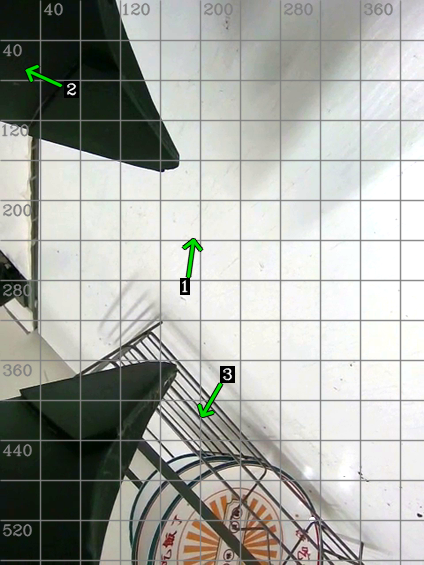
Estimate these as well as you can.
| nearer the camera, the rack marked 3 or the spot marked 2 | The spot marked 2 |
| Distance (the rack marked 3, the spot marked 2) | 484 mm |
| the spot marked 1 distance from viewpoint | 282 mm |
